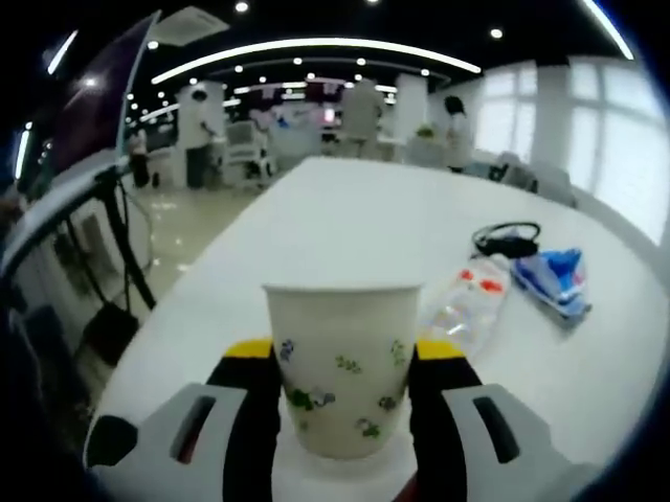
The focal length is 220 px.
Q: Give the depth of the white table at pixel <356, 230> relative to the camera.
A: 34.1 cm
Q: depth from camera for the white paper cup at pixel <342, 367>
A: 7.1 cm
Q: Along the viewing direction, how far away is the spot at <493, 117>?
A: 291.7 cm
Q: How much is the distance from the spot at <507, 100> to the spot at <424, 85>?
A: 265.9 cm
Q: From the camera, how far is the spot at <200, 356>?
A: 13.5 cm
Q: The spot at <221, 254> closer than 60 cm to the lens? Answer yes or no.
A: yes
